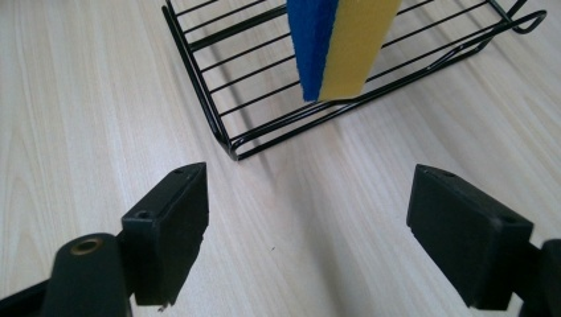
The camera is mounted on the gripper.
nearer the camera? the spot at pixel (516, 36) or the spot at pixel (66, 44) the spot at pixel (516, 36)
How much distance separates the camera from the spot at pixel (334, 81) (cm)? approx. 14.8 cm
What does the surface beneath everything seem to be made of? Light wood or wood-effect laminate
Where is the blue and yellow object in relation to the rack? It appears to be on or just above the rack, near its front edge.
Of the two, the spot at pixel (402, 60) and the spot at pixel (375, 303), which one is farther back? the spot at pixel (402, 60)
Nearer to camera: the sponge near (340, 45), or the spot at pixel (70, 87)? the sponge near (340, 45)
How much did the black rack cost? The photo doesn't show what the rack cost, so I can't tell.
